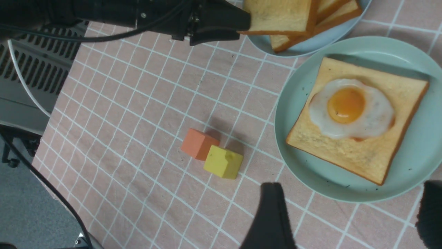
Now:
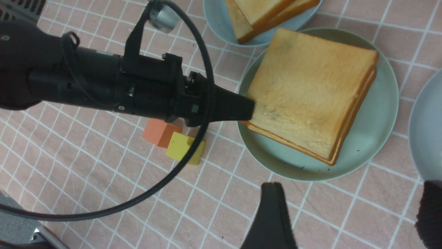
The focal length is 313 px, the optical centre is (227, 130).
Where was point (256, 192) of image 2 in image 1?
[296, 212]
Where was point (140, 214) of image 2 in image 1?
[177, 226]
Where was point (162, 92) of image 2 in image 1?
moved
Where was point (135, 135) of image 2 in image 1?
[174, 146]
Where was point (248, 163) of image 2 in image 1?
[287, 179]
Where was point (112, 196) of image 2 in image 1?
[151, 205]
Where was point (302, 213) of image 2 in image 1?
[346, 237]
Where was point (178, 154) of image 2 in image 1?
[215, 168]
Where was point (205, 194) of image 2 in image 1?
[243, 210]
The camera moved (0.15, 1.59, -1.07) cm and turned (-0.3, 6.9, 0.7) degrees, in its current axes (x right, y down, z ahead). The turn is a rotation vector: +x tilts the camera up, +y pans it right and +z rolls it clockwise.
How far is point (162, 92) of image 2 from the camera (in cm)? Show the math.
Match in image 1: it moved, so can't triangulate
Depth ~ 29.6 cm
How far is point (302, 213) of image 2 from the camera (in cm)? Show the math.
Match in image 1: (346, 237)
Lens distortion: small
Without the rotation = (346, 237) rotated by (0.3, -6.9, -0.7) degrees = (306, 230)
Shift in y = 230 - 213 = 17 px
Pixels from centre = 230 - 130 = 100 px
Depth = (focal length * move down - pixels from centre * move ahead) / shift = (313 * 1.59 - 100 * (-1.07)) / 17 = (497.67 - (-107)) / 17 = 604.67 / 17 = 35.6 cm
